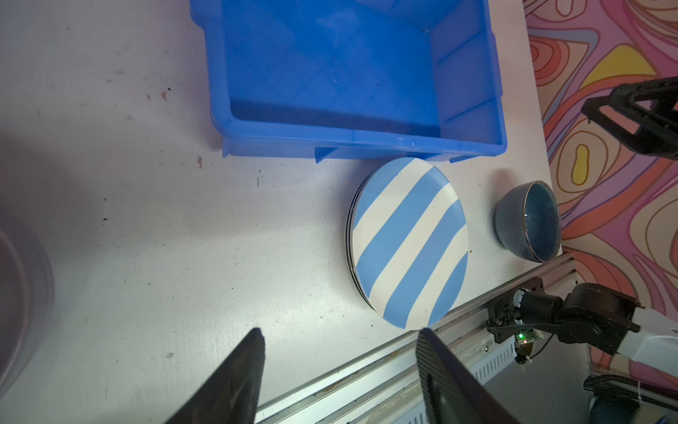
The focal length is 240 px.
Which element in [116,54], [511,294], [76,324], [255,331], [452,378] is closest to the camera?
[452,378]

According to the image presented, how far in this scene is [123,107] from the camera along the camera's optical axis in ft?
0.68

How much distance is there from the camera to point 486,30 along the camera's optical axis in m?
0.34

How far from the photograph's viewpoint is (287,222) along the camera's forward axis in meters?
0.27

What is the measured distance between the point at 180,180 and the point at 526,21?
3.095ft

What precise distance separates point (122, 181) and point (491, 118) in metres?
0.43

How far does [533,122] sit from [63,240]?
83.4 centimetres

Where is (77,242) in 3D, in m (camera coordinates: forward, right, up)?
(0.187, -0.208, -0.025)

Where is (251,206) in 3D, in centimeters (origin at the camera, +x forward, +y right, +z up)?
(25.2, -9.4, 0.1)

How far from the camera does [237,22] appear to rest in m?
0.25

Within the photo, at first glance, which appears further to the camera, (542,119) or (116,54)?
(542,119)

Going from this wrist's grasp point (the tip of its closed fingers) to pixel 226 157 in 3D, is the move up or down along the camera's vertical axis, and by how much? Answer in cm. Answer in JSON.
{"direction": "up", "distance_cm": 9.8}

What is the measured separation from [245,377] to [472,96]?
1.371 feet

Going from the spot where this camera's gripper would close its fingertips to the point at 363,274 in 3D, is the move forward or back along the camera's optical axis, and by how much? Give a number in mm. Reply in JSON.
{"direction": "forward", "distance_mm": 177}

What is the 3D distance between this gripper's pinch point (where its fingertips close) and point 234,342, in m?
0.19

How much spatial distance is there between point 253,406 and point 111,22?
11.95 inches

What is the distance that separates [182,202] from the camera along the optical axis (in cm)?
22.3

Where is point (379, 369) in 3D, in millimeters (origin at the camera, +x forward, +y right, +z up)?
(311, 51, -197)

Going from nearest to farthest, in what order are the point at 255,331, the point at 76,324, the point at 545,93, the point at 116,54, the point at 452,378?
the point at 452,378, the point at 255,331, the point at 76,324, the point at 116,54, the point at 545,93

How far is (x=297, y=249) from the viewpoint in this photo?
0.27m

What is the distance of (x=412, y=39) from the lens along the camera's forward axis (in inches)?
15.44

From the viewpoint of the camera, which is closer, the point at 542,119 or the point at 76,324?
the point at 76,324

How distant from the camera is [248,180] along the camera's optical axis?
25.2 cm

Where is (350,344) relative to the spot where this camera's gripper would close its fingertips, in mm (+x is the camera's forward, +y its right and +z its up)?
(201, 13, -107)

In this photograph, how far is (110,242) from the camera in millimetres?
196

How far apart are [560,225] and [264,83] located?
1.858 feet

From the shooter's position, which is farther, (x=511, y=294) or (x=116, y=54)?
(x=511, y=294)
